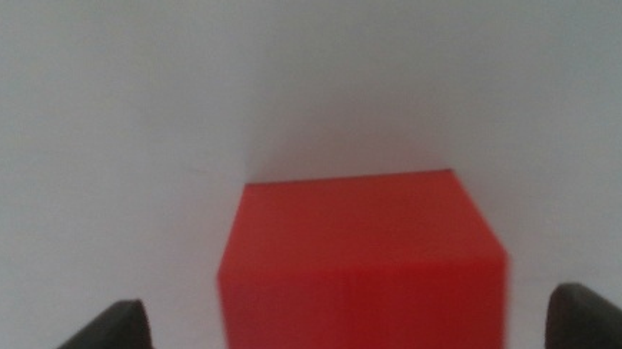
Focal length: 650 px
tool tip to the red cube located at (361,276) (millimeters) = 12
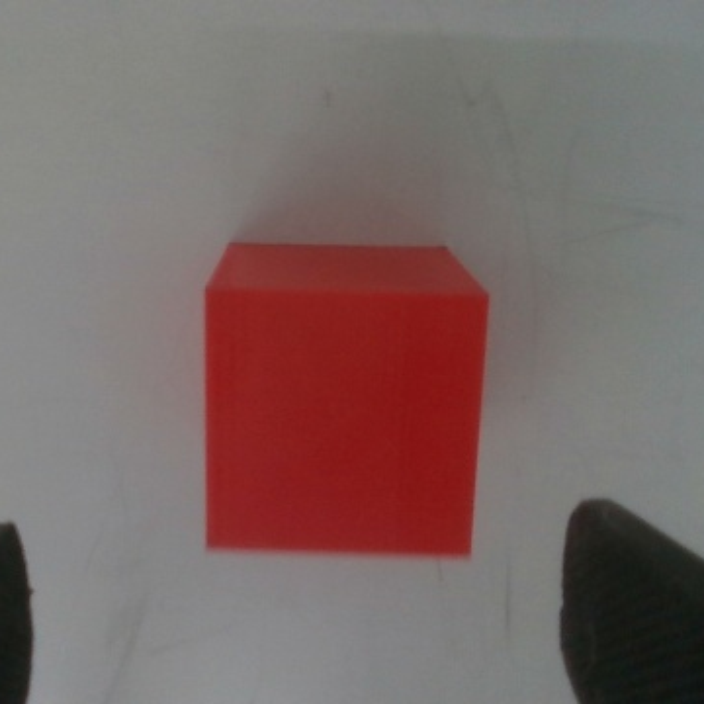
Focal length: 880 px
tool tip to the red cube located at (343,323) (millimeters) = 47
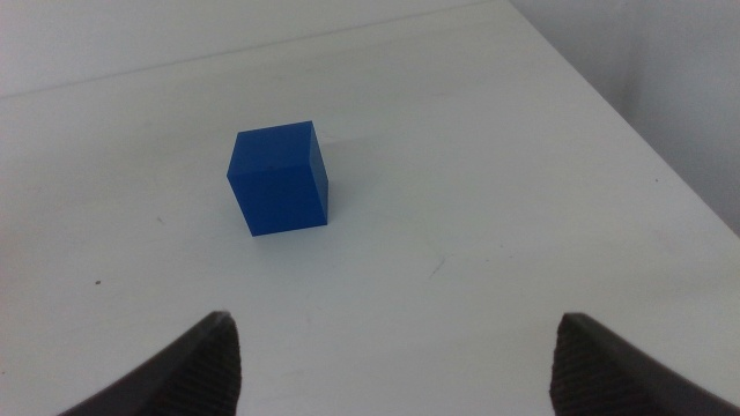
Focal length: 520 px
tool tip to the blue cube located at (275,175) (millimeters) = 210
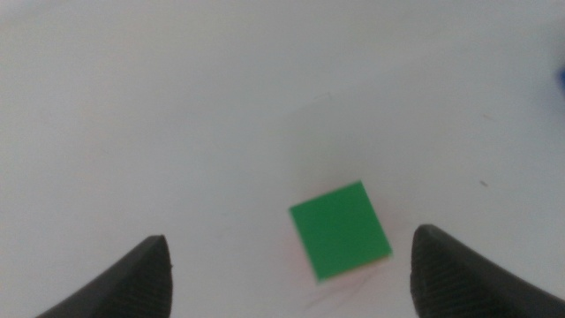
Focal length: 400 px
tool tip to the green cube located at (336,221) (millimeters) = 122
